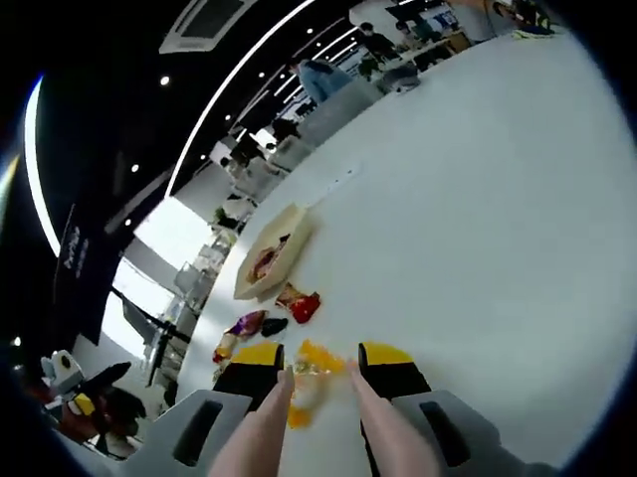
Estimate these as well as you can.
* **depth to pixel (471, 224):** 0.133 m
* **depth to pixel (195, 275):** 2.644 m
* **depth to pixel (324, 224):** 0.331 m
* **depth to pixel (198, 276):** 2.645 m
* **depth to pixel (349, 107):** 0.865 m
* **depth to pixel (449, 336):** 0.101 m
